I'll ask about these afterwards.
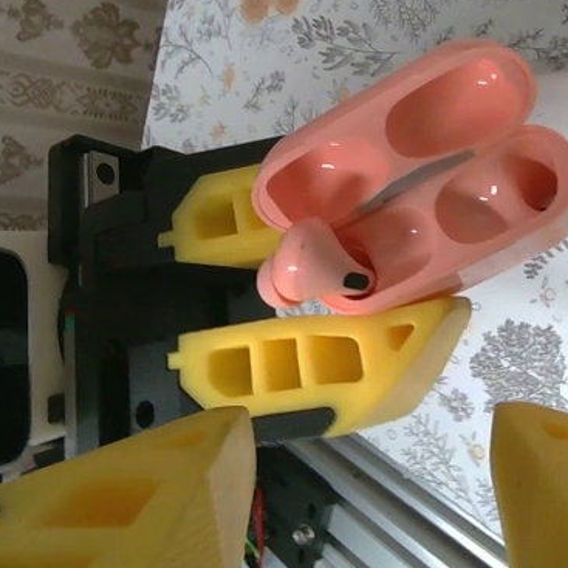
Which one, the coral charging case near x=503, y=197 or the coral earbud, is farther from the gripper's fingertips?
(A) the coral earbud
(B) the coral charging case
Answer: (B) the coral charging case
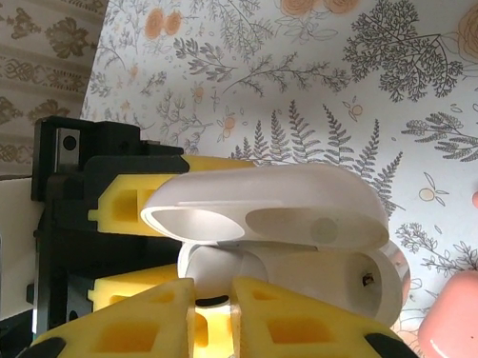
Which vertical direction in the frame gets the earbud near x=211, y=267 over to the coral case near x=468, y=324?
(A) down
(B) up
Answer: (A) down
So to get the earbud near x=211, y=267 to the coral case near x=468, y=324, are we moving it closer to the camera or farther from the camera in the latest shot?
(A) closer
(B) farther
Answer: (B) farther
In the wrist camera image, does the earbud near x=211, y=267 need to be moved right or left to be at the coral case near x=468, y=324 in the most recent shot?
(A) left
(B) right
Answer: (B) right
